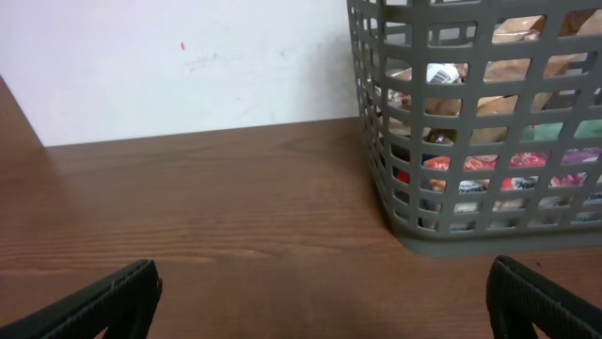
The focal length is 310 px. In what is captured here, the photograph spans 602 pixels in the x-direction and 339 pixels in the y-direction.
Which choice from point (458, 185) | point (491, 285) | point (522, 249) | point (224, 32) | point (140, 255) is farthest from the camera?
point (224, 32)

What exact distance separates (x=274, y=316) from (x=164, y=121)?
49.2 centimetres

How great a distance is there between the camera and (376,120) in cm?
27.1

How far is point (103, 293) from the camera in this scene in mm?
72

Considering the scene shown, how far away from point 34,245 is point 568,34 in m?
0.553

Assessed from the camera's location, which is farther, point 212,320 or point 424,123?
point 212,320

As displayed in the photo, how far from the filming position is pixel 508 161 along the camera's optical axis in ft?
0.726

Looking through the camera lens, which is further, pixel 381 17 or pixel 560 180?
pixel 560 180

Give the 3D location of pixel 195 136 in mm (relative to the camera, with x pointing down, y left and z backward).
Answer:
(-68, 219, -616)

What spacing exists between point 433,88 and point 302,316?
20.9 centimetres

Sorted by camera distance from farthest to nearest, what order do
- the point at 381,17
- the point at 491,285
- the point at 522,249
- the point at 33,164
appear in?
the point at 33,164 > the point at 522,249 > the point at 381,17 > the point at 491,285

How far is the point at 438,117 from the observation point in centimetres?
20.4

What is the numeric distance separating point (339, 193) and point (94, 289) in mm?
350

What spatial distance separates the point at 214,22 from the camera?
20.61 inches

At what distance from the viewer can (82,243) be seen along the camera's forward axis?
0.369 metres

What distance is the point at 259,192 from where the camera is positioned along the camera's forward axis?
0.427 meters

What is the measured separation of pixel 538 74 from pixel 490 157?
0.216 feet

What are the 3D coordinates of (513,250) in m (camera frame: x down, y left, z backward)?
(0.080, -0.206, -0.298)

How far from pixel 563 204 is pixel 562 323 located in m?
0.254

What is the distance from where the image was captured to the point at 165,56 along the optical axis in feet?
1.812

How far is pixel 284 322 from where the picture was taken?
0.854 ft

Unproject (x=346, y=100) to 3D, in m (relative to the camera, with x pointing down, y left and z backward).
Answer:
(-0.137, -0.085, -0.602)

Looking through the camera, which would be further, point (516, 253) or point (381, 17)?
point (516, 253)
